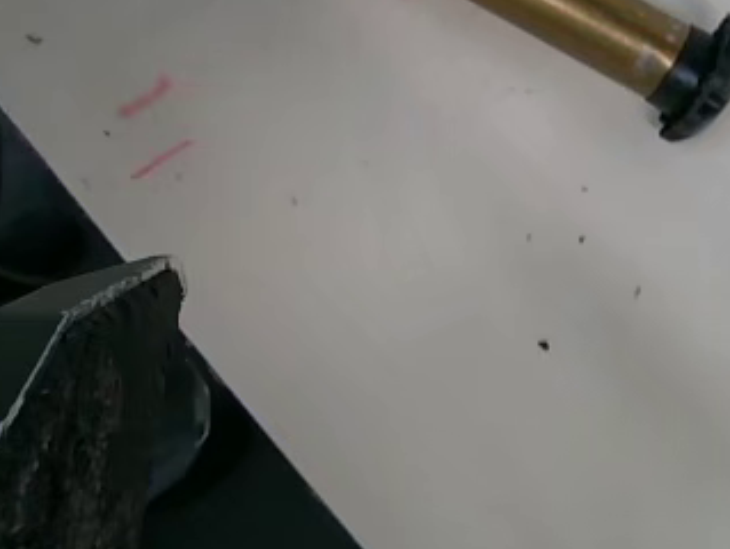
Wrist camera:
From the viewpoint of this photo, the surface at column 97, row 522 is 3.1 inches away.
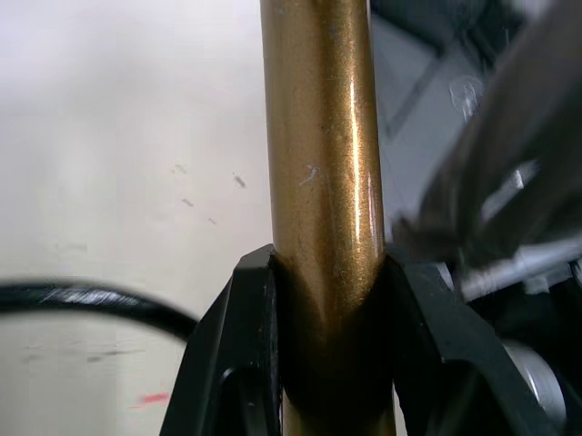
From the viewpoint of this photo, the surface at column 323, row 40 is 3.1 inches away.
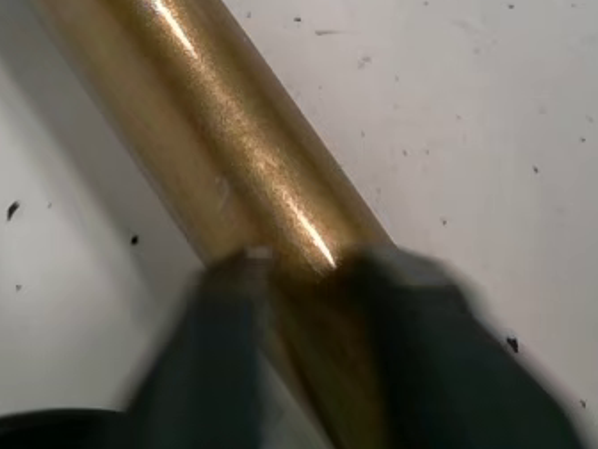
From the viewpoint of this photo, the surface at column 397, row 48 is 5.1 inches away.
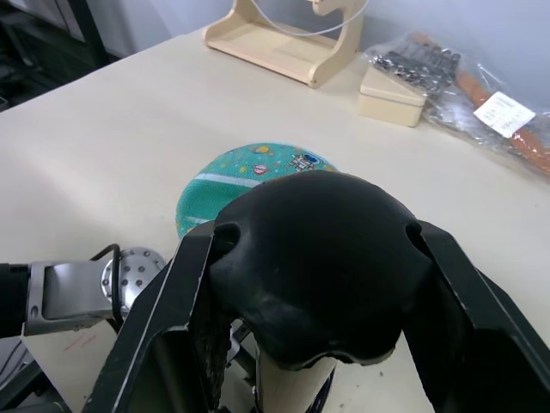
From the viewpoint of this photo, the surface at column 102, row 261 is 11.6 inches away.
